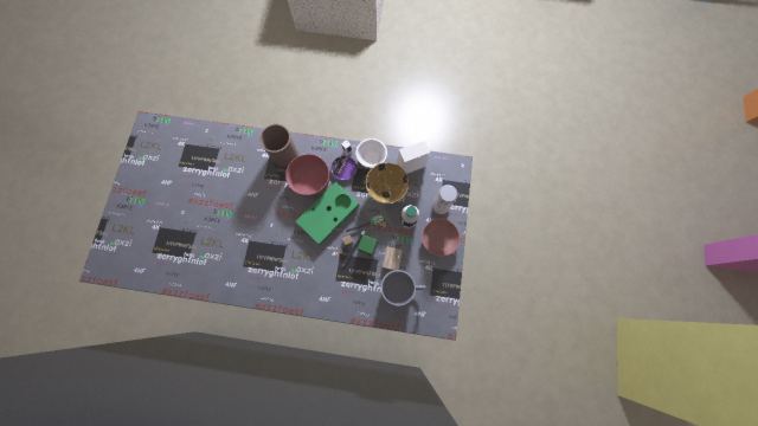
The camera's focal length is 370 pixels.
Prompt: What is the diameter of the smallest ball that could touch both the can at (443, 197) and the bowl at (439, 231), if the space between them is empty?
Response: 19 mm

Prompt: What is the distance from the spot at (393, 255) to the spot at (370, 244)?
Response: 80 mm

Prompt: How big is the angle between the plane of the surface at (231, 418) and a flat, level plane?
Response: 90 deg

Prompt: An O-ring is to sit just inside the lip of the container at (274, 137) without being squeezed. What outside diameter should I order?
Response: 83 mm

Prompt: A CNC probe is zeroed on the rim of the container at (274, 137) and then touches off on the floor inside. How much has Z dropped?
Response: 118 mm

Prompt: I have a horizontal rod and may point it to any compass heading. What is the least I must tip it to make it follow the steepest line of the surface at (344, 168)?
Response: 0 deg

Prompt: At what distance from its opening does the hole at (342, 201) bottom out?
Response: 20 mm

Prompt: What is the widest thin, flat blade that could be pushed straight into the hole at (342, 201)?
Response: 50 mm

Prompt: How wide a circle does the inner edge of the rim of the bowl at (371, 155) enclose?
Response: 88 mm

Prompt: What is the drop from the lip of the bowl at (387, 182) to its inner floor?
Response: 64 mm

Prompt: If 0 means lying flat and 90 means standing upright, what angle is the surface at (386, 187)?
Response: 2 deg

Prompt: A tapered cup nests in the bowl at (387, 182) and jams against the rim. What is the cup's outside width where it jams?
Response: 125 mm

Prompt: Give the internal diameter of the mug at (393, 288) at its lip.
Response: 87 mm

